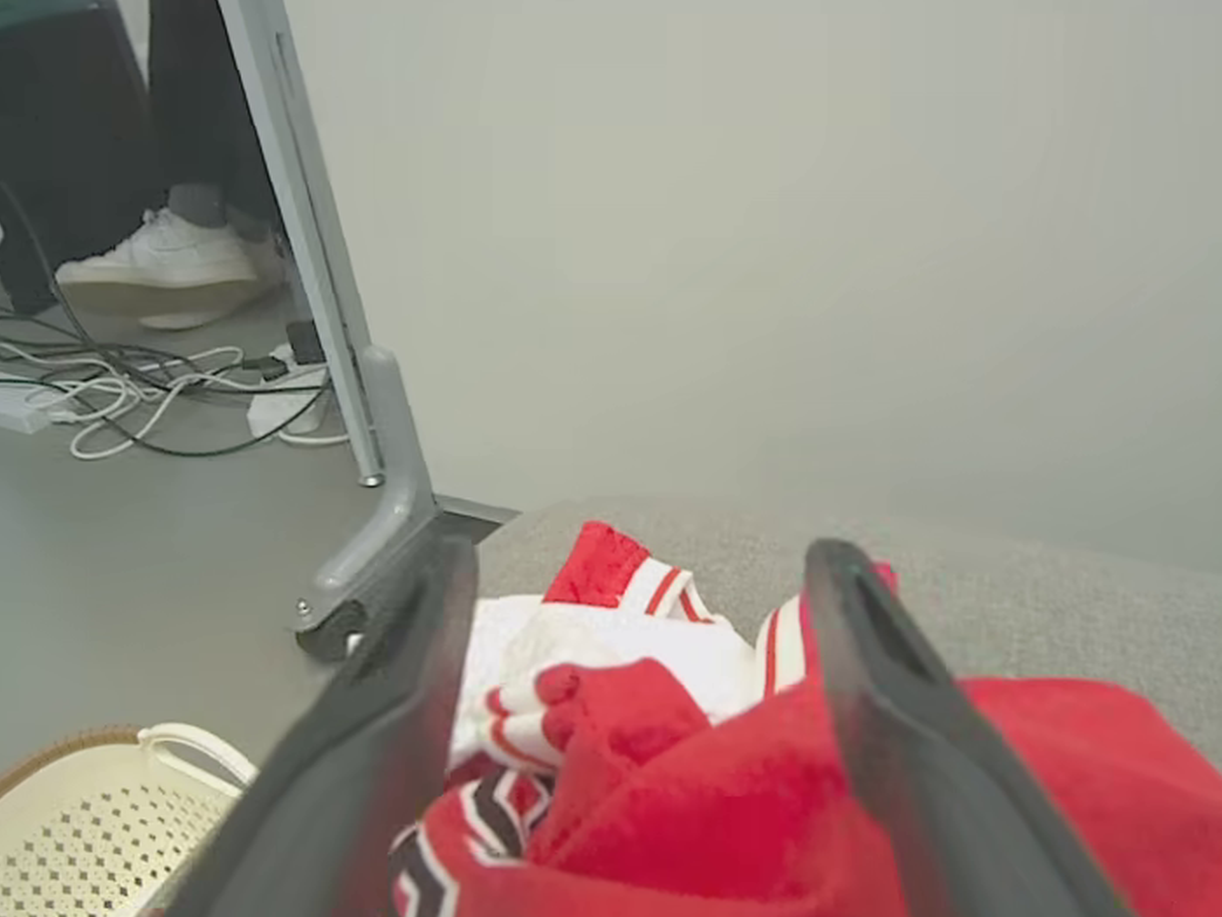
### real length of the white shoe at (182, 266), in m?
0.271 m

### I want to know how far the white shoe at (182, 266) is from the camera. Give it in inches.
50.1 in

